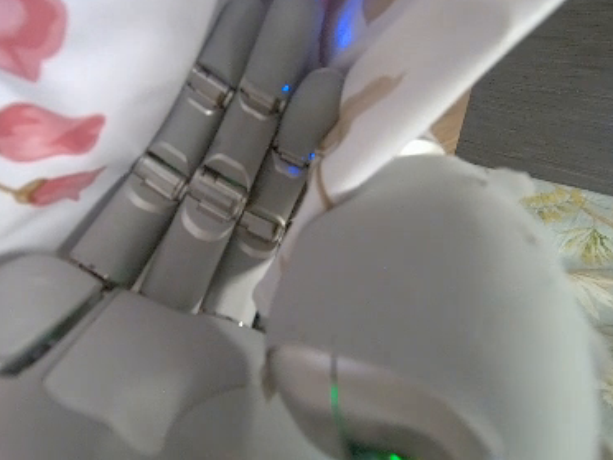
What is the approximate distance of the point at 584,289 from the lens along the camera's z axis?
65.7 cm

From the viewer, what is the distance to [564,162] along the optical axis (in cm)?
169.6

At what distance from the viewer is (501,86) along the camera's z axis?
1.734 m

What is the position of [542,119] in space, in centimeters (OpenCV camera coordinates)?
(96.0, -42.3, 169.4)

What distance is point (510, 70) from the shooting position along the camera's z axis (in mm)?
1701

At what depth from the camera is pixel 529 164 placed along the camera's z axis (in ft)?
5.781

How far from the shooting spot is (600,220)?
0.754 meters

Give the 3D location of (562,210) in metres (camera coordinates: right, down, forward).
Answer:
(0.473, -0.034, 0.775)

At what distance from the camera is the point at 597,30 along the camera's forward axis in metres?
1.511

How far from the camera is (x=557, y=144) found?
1.689 metres

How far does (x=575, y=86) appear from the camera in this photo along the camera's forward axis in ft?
5.249

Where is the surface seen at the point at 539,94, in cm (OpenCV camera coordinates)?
(93.5, -51.2, 167.3)
